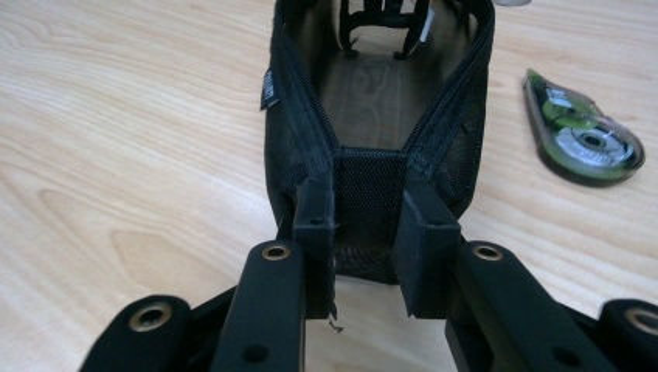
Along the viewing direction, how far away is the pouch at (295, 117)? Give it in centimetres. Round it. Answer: 11
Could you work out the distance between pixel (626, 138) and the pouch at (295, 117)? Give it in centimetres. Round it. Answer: 19
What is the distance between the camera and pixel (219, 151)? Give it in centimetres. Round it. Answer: 21
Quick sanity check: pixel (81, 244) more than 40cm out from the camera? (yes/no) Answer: no
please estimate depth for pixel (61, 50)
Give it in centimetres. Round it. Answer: 29
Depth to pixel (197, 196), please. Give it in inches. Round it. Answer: 7
